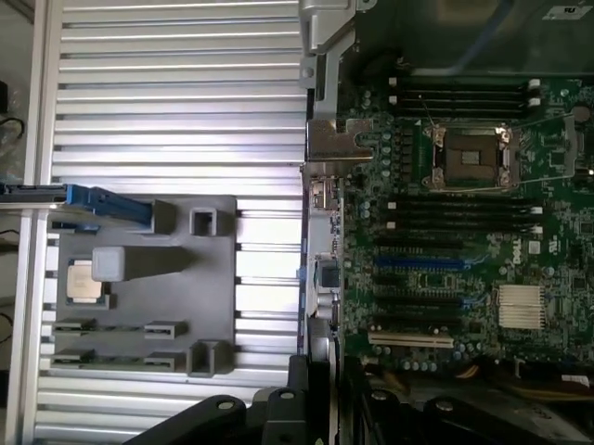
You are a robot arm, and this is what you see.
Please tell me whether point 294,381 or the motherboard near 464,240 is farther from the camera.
motherboard near 464,240
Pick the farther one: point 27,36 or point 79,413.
point 27,36
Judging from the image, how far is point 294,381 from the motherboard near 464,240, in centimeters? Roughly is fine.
33
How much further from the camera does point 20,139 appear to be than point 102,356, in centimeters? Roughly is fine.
79
